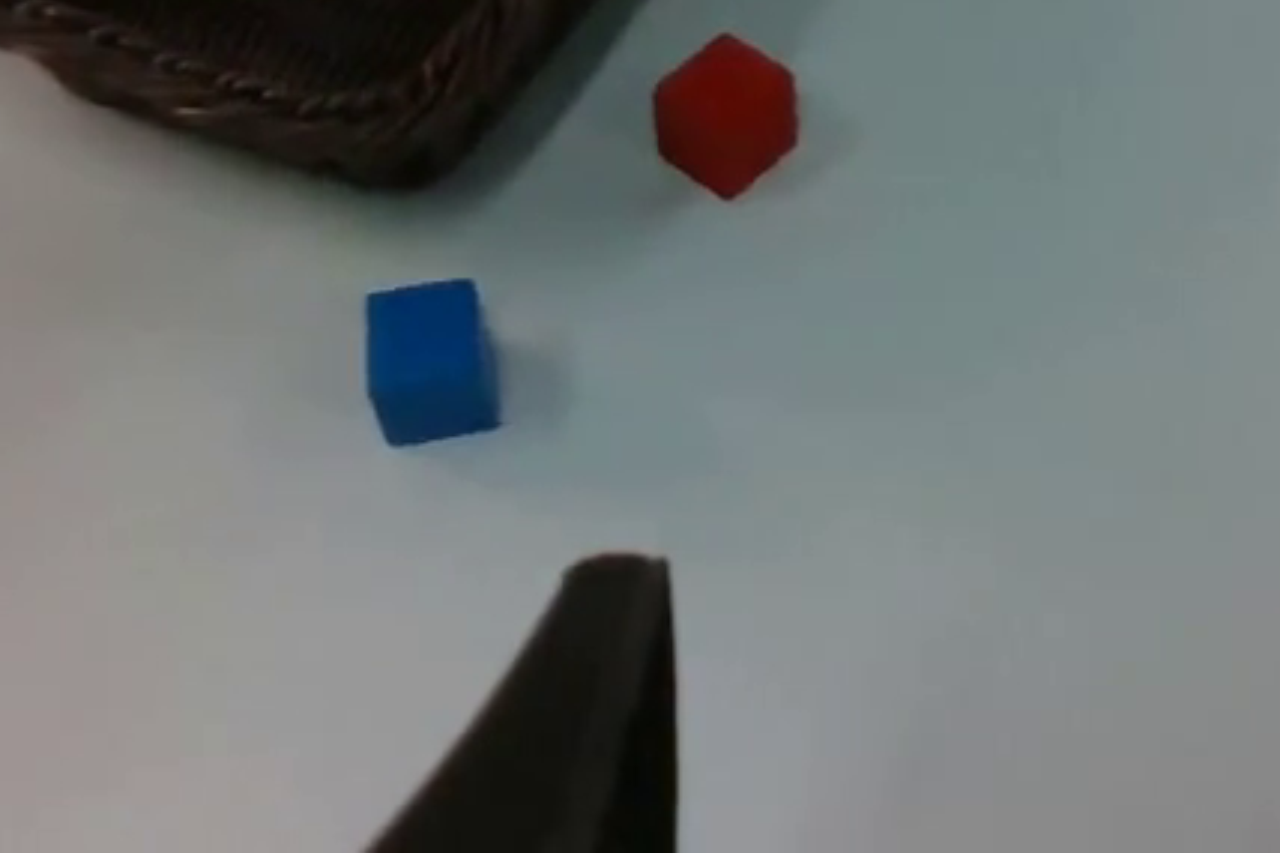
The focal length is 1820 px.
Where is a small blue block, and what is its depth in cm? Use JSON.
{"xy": [426, 363], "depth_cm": 44.5}
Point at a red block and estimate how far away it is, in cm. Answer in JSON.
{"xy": [722, 115], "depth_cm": 49.7}
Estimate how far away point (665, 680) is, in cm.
10.3
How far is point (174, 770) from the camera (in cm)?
41.2
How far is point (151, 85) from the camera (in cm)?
47.3
